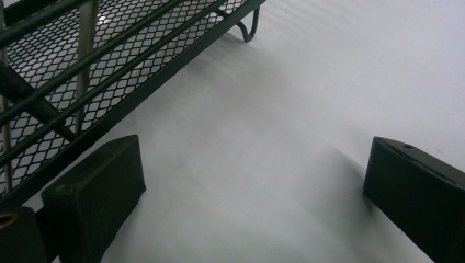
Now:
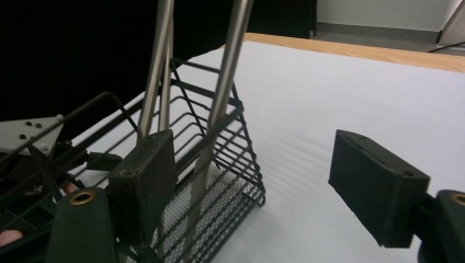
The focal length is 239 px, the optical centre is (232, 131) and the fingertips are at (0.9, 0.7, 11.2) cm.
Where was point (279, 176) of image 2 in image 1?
[277, 5]
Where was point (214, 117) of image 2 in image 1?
out of view
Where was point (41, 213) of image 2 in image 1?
out of view
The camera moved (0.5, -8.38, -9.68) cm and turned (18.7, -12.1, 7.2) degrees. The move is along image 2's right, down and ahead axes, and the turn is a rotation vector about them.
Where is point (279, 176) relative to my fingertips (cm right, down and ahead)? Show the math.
Match in image 1: (277, 5)
Lens distortion: small
With the camera's turn undone = (277, 5) rotated by (-18.7, 12.1, -7.2) degrees = (313, 82)
Parallax in y = 82 - 176 = -94 px
Pixels from centre = 82 - 131 = -49 px
Depth = (focal length * move down - pixels from centre * move ahead) / parallax = (239 * (-8.38) - (-49) * (-9.68)) / (-94) = (-2002.82 - 474.32) / (-94) = -2477.14 / (-94) = 26.4 cm
Right of the camera ~ 5.2 cm
Down from the camera ~ 5.1 cm
From the fingertips = (right, down, depth) - fingertips = (5.2, 5.1, 26.4) - (0.9, 0.7, 11.2) = (4.3, 4.4, 15.2) cm
Would the fingertips close on that exact spot? no
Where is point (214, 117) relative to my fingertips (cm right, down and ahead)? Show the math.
Match in image 1: out of view, so can't triangulate
Depth by eye ~ 14.8 cm
Right of the camera = (x - centre x) * depth / focal length = (214 - 232) * 14.8 / 239 = -1.1 cm
Down from the camera = (y - centre y) * depth / focal length = (117 - 131) * 14.8 / 239 = -0.9 cm
From the fingertips = (right, down, depth) - fingertips = (-1.1, -0.9, 14.8) - (0.9, 0.7, 11.2) = (-2.0, -1.6, 3.6) cm
Would the fingertips close on that exact spot? no
